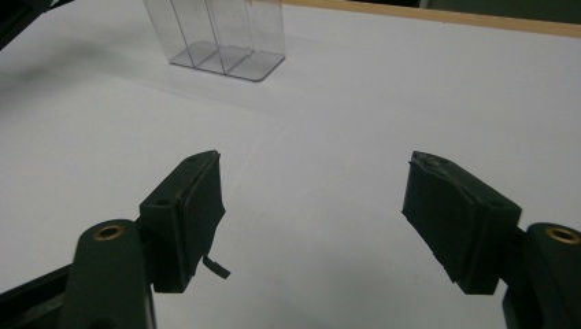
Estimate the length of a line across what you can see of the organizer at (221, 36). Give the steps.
Physical span ≈ 13.2 cm
Edge pixels: (159, 40), (282, 40)
Apparent span = 282 − 159 = 123 px
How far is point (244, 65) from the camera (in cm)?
28.3
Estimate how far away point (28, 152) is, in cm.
24.8
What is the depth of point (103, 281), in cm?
5.4
